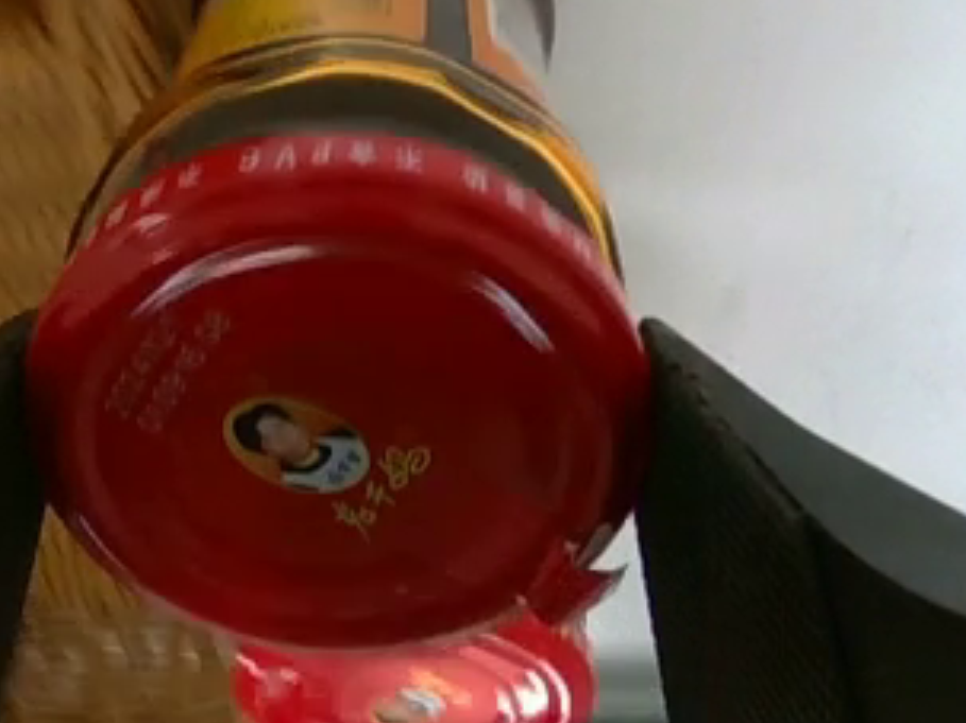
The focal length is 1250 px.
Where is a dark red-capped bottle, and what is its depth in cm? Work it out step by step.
Location: (333, 409)
Opposite edges: (72, 246), (644, 374)
Span in the image = √((644 − 72)² + (374 − 246)²) = 586 px
True span ≈ 5.9 cm
Depth = focal length × true span / span in the image = 1250 × 5.9 / 586 = 12.6 cm
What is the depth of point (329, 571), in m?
0.136
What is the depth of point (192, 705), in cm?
40.0
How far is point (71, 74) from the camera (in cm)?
22.9
